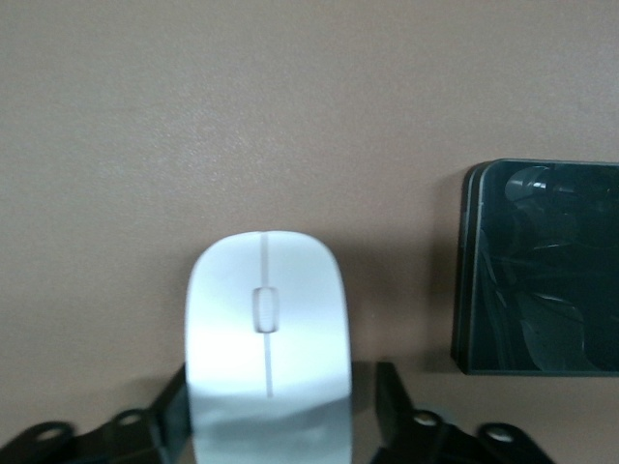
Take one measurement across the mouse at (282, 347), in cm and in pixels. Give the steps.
Real size ≈ 6.0 cm
Opposite edges: (186, 347), (349, 347)
Apparent size = 349 - 186 = 163 px
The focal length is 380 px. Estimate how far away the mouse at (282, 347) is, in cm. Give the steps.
Depth = focal length × real size / apparent size = 380 × 6.0 / 163 = 14.0 cm
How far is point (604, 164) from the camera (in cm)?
13.6
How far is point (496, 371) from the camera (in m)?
0.140
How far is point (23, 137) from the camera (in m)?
0.143
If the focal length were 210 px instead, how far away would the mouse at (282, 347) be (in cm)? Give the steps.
Depth = focal length × real size / apparent size = 210 × 6.0 / 163 = 7.7 cm
